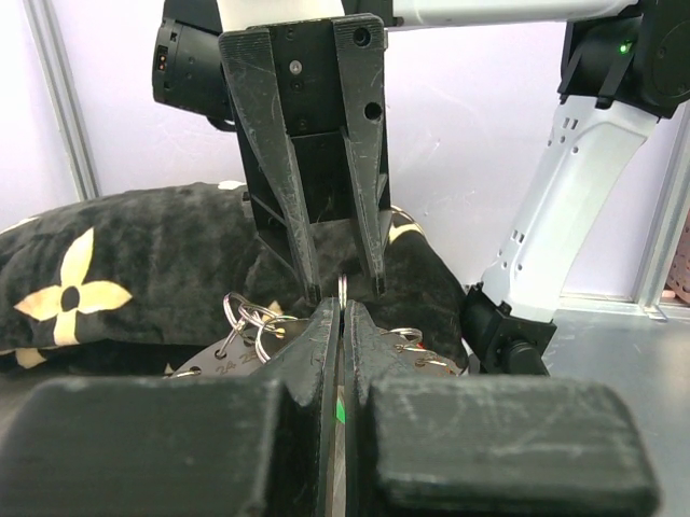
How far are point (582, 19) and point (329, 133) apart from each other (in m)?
0.262

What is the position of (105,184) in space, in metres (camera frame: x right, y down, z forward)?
(-0.477, -0.151, 0.834)

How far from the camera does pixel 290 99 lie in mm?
191

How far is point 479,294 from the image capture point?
43.0cm

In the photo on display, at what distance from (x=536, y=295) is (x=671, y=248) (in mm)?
414

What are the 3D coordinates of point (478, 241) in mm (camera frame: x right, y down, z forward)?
(228, -32, 725)

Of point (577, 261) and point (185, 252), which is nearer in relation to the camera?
point (185, 252)

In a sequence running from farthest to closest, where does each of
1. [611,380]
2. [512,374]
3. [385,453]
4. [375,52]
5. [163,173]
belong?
[163,173] → [611,380] → [512,374] → [375,52] → [385,453]

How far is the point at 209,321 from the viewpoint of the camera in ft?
1.516

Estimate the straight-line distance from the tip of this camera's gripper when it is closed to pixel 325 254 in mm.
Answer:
315

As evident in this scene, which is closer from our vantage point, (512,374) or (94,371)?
(512,374)

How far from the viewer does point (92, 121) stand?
2.564 feet

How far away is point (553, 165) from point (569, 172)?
0.75 inches

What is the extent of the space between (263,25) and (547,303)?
0.332m

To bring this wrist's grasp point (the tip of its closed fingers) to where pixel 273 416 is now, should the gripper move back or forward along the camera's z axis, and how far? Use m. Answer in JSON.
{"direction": "back", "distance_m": 0.114}

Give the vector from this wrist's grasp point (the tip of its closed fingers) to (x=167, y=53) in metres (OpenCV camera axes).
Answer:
(-0.102, -0.139, 0.097)

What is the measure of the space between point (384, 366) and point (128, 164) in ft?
2.813

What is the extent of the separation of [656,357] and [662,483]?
0.722 ft

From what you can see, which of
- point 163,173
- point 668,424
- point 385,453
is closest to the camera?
point 385,453

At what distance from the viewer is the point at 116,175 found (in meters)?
0.820

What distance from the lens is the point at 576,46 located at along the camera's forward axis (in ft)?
1.132

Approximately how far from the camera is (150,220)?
50.4cm

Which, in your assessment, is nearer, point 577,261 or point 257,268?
point 257,268

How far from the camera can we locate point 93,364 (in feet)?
1.722

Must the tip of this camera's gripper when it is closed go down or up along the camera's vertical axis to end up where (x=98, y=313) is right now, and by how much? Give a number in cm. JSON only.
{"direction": "down", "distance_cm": 4.3}

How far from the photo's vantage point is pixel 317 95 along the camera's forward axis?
192 mm

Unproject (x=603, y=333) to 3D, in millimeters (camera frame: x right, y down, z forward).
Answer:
(379, 107, 615)
